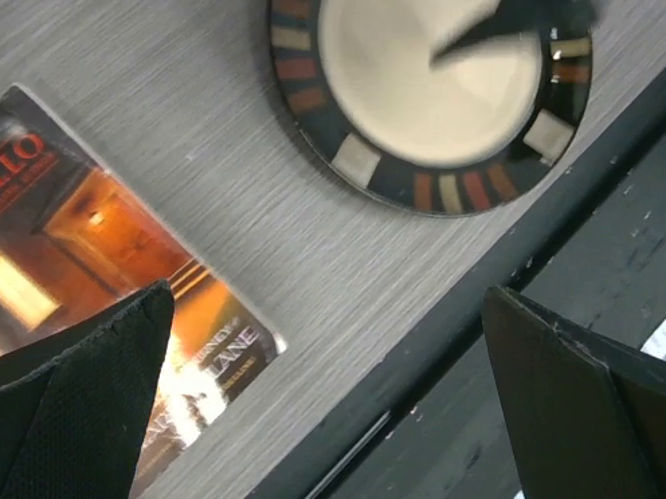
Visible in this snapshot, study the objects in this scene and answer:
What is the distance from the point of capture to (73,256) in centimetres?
27.5

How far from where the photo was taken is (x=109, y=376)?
106mm

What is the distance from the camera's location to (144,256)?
0.928 ft

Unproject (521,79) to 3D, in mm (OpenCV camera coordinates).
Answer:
(131, -118, 356)

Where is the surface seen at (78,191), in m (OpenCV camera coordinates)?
(-0.131, -0.030, 0.272)

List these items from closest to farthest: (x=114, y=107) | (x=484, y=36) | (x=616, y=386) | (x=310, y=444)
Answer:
(x=616, y=386) < (x=484, y=36) < (x=114, y=107) < (x=310, y=444)

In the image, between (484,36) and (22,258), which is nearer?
(484,36)

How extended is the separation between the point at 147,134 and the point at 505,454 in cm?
31.4

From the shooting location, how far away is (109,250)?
0.914 feet

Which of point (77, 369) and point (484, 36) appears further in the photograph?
point (484, 36)

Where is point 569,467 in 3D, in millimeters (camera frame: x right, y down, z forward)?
(43, 40, 96)

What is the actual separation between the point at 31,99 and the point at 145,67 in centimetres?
6.4

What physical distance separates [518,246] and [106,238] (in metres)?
0.27

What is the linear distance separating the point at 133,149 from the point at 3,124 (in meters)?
0.06

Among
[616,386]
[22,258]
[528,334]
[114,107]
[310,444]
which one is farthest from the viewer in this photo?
[310,444]

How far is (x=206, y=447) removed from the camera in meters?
0.32

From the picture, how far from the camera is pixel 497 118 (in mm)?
354

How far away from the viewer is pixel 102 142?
29.2cm

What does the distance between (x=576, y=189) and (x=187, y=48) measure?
28.8cm

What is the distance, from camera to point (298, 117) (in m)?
0.30

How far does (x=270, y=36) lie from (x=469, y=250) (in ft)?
0.62

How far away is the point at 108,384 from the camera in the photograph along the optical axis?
0.10 meters

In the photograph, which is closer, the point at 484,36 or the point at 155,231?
the point at 484,36
